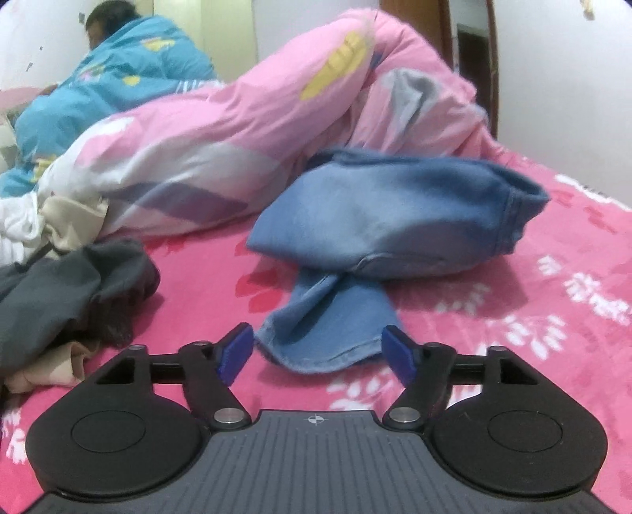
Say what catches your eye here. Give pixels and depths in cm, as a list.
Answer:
- dark grey garment (67, 289): 19.5 cm
- pink quilt (277, 131): 37.2 cm
- blue jacket (111, 91): 47.8 cm
- pink flowered bedsheet (514, 316): 20.6 cm

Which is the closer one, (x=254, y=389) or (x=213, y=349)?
(x=213, y=349)

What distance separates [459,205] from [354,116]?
1.274 feet

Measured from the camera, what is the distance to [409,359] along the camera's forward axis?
104 millimetres

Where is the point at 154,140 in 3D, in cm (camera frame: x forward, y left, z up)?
(33.6, 21.9, 16.6)

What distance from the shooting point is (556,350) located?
6.50 inches

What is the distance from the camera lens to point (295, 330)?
0.213 m

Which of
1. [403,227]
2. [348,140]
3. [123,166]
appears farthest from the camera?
[348,140]

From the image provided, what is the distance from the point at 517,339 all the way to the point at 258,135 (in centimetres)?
36.3

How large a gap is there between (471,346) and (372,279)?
0.101 meters

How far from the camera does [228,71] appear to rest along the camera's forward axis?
1613mm

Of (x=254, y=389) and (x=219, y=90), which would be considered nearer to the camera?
(x=254, y=389)

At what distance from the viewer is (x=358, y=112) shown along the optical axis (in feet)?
1.692

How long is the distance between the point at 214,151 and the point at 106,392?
34.1 centimetres

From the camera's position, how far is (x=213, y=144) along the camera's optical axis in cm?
34.1

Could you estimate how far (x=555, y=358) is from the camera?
160 millimetres

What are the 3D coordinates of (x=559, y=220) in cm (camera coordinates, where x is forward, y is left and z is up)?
(35.9, -39.1, 7.0)

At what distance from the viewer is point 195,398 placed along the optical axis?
2.72 inches
